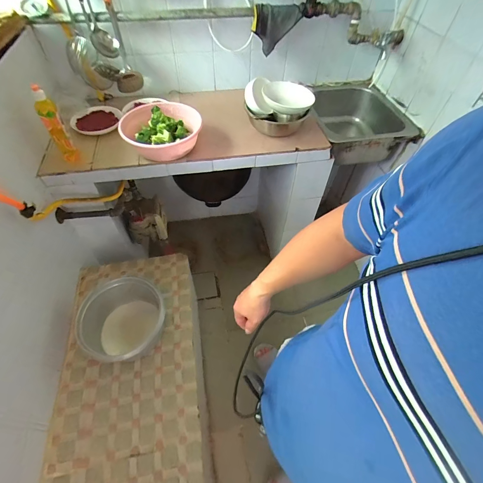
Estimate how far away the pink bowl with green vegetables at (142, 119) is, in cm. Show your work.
Endpoints: (118, 130), (200, 130)
True size ≈ 26.5 cm
Size in the image = 200 - 118 = 82 px
Focal length ≈ 280 px
Depth = focal length * true size / size in the image = 280 * 26.5 / 82 = 90.5 cm
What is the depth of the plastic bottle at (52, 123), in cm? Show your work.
Endpoints: (33, 84), (73, 163)
True size ≈ 25.1 cm
Size in the image = sqrt((73 - 33)^2 + (163 - 84)^2) = 89 px
Depth = focal length * true size / size in the image = 280 * 25.1 / 89 = 79.0 cm
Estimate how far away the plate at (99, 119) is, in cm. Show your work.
Endpoints: (70, 125), (122, 116)
True size ≈ 18.3 cm
Size in the image = sqrt((122 - 70)^2 + (125 - 116)^2) = 53 px
Depth = focal length * true size / size in the image = 280 * 18.3 / 53 = 96.7 cm
